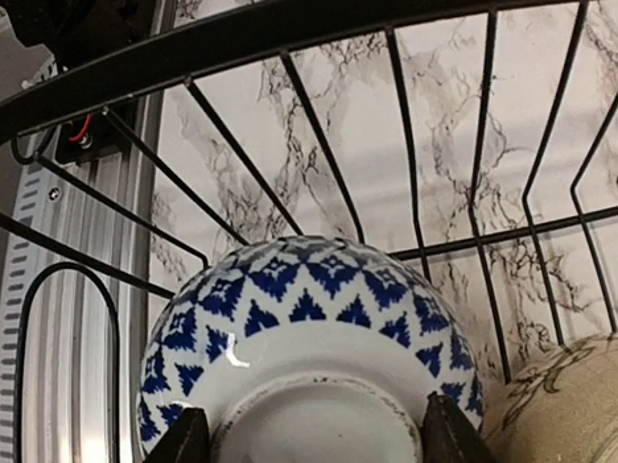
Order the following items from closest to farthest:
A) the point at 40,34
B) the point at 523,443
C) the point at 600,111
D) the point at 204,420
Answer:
the point at 204,420 < the point at 523,443 < the point at 600,111 < the point at 40,34

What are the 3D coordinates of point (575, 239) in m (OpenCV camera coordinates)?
(0.136, 0.006, 0.206)

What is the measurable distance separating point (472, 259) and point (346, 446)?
149 mm

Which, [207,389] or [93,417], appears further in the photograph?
[93,417]

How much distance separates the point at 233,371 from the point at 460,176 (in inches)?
7.00

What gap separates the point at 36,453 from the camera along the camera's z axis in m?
0.232

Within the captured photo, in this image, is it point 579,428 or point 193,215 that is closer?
point 579,428

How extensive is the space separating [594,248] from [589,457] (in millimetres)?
131

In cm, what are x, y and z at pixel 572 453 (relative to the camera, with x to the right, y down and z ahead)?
(7.5, 6.5, 10.5)

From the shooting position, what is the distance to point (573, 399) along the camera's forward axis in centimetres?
11.7

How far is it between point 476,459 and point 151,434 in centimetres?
7.8

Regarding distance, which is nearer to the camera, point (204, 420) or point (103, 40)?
point (204, 420)

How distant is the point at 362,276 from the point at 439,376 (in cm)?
3.2

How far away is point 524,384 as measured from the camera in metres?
0.148

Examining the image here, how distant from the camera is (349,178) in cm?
25.1

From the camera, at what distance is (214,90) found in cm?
30.1

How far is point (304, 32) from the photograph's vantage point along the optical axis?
0.319 feet

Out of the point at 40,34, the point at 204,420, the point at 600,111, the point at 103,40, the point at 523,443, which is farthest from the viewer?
the point at 103,40

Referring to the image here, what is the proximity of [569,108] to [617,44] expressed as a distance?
0.074 metres

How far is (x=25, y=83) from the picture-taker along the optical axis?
36.5 centimetres

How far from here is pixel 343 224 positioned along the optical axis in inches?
9.49

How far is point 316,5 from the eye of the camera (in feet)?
0.304

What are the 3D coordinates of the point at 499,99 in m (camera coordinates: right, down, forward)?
(0.113, -0.076, 0.245)
